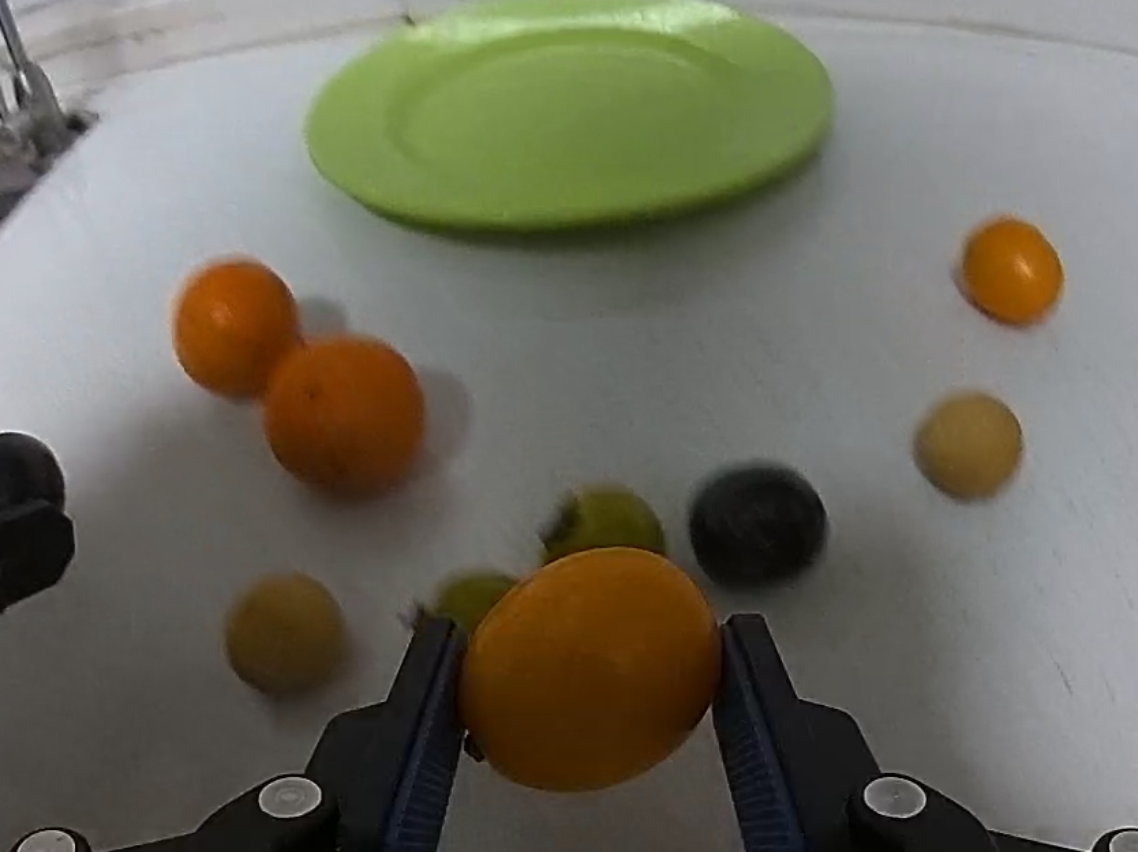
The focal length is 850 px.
[request] Moving the green plate at pixel (359, 130) away from the photo's centre by pulling: which side is the puller on, left or right?
[reply] left
[request] If the camera swivels sideways, in which direction, right or left, does the green plate at pixel (359, 130) get centred before it is lost?
[reply] left
